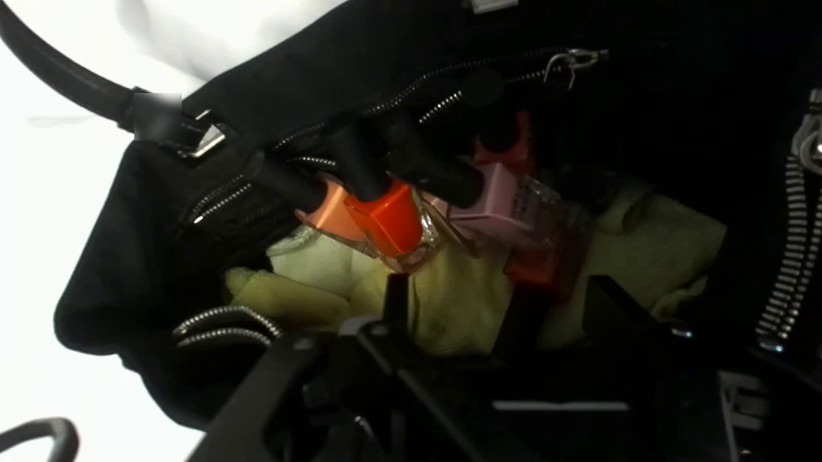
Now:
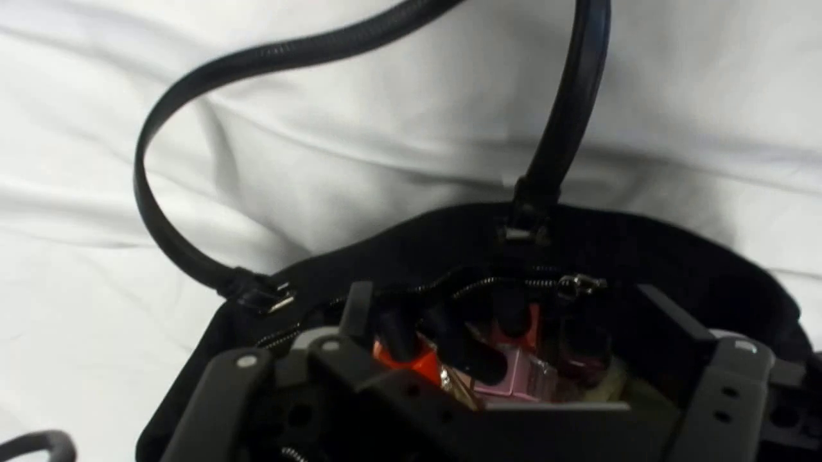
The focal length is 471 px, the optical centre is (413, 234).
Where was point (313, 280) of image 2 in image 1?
[242, 105]
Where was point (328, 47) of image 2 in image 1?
out of view
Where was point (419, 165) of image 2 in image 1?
out of view
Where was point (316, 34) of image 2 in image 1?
out of view
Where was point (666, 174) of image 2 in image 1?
out of view
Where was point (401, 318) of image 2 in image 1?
[359, 145]
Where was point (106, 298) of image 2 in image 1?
[45, 202]
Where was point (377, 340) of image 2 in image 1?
[338, 182]
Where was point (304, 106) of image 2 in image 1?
out of view
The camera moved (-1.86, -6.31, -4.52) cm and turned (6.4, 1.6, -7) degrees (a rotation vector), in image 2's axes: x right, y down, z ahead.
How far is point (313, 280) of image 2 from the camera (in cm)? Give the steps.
In image 1: (242, 105)
Lens distortion: small
With the camera's turn undone = (242, 105) rotated by (-6.4, -1.6, 7) degrees = (245, 139)
Disparity in y = 139 - 280 = -141 px
Pixels from centre = 139 - 234 = -95 px
Depth = (focal length * move down - pixels from centre * move ahead) / disparity = (471 * (-6.31) - (-95) * (-4.52)) / (-141) = (-2972.01 - 429.4) / (-141) = -3401.41 / (-141) = 24.1 cm
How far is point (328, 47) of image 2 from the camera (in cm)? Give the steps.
In image 1: out of view, so can't triangulate
Depth by eye ≈ 24.4 cm
